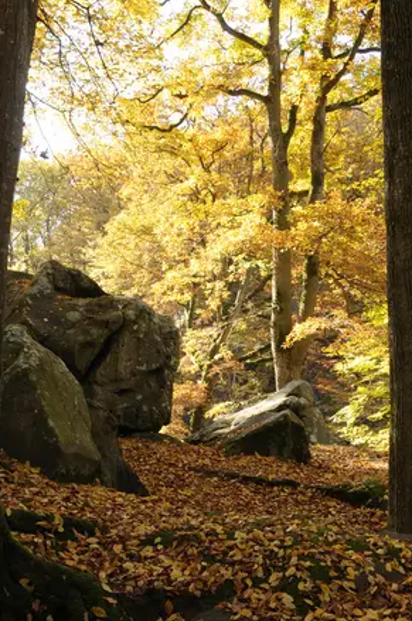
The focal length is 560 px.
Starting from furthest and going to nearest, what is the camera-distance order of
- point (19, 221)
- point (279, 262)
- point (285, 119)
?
point (19, 221)
point (285, 119)
point (279, 262)

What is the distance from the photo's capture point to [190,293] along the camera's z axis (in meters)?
18.1

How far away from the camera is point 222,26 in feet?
48.2

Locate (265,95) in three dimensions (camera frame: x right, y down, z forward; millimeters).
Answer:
(1556, -5580, 14810)

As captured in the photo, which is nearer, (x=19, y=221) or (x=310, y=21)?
(x=310, y=21)

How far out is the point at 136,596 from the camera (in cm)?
413

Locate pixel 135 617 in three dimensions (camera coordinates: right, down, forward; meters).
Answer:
(-0.52, 2.25, 4.03)

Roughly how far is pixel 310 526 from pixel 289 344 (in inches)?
346

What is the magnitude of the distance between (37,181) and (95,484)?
1013 inches

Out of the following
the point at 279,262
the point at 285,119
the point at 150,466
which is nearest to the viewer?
the point at 150,466

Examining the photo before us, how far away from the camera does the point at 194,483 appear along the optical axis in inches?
334

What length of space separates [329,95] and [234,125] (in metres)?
3.29

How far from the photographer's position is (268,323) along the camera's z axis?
2203 centimetres

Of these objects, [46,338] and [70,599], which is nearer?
[70,599]

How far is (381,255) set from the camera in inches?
514

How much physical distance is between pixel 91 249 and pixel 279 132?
11576 mm

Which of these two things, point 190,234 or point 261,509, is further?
point 190,234

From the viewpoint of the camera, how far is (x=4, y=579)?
12.4ft

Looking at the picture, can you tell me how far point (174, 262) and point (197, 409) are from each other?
5201mm

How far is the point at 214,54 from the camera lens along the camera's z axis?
603 inches

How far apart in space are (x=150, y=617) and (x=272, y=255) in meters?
12.9

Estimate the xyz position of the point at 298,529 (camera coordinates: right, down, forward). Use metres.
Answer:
(0.86, 2.04, 5.11)

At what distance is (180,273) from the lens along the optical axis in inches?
663
